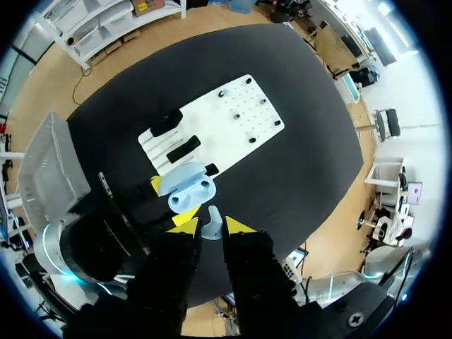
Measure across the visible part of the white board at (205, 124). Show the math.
True span: about 15.7 cm
Edges: (191, 102), (232, 165)
Apparent span = sqrt((232 - 191)^2 + (165 - 102)^2) = 75 px
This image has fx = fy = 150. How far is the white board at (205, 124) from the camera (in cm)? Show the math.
Depth = focal length * true span / apparent span = 150 * 15.7 / 75 = 31.4 cm
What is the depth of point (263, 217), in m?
0.331
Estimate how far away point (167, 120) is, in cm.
25.9
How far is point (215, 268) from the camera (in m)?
0.315
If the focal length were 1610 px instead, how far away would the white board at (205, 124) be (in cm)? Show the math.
Depth = focal length * true span / apparent span = 1610 * 15.7 / 75 = 337.0 cm
